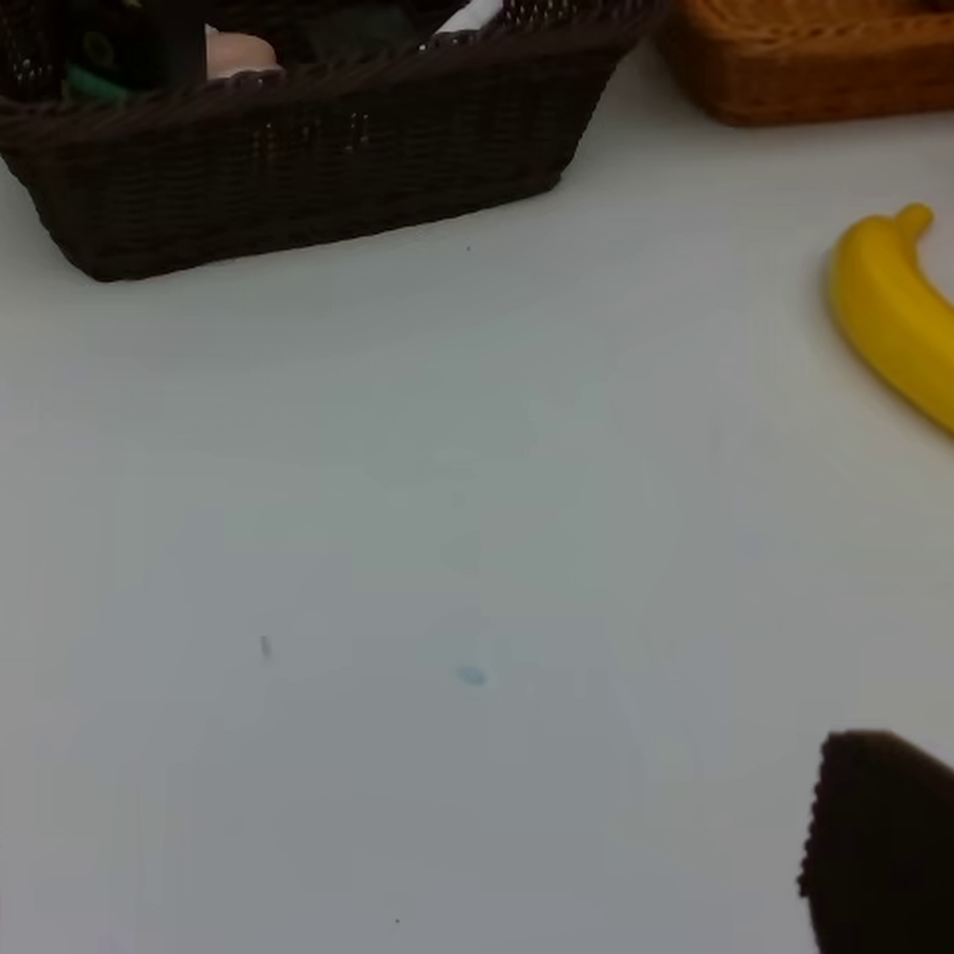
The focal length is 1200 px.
Laterally, the banana seen at <917, 328> lies away from the gripper tips by 19.5 cm to the right.
To face the dark basket seen at <293, 171> head-on, the hand should translate 2.8 cm to the left and 0.4 cm up.
The axial distance from the jaws to the dark basket seen at <293, 171> is 37.6 cm.
Only counting the approach direction, the banana seen at <917, 328> is forward of the fingertip plane by 31.6 cm.
